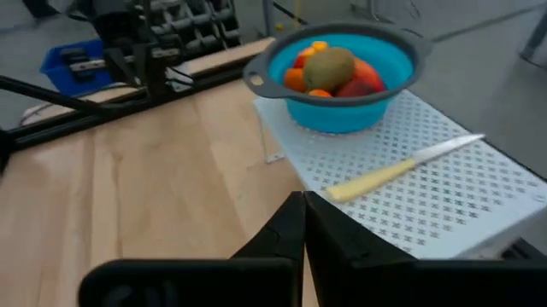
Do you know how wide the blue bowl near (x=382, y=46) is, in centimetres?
20.0 cm

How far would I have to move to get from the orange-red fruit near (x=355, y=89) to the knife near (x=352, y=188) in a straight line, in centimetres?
11.6 cm

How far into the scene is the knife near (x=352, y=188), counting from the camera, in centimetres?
29.2 cm

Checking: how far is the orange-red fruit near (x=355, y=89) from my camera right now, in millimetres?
319 mm

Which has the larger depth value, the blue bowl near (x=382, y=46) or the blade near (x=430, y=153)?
the blue bowl

